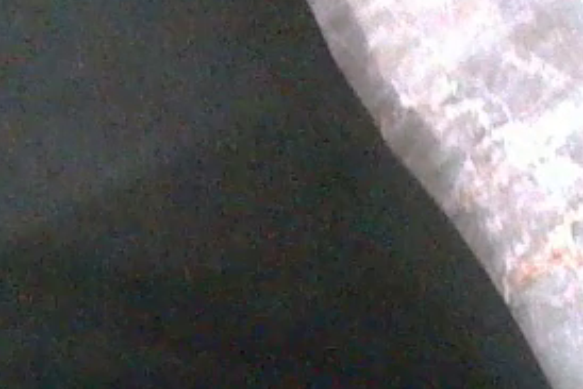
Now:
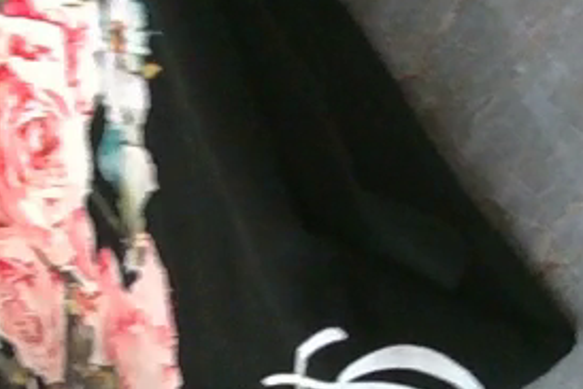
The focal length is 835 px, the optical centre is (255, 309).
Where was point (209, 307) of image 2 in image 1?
out of view
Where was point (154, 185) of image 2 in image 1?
out of view
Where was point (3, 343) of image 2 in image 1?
out of view
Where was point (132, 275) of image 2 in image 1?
out of view
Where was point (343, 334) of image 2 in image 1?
out of view
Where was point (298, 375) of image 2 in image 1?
out of view
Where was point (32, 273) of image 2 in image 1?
out of view
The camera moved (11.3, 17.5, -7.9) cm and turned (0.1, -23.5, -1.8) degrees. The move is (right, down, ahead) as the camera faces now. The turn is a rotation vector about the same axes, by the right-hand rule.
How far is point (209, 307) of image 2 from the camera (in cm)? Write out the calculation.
Same point in image 1: out of view, so can't triangulate
Depth ≈ 18.0 cm
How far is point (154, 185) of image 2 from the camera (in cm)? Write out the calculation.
Same point in image 1: out of view, so can't triangulate
Depth ≈ 19.8 cm
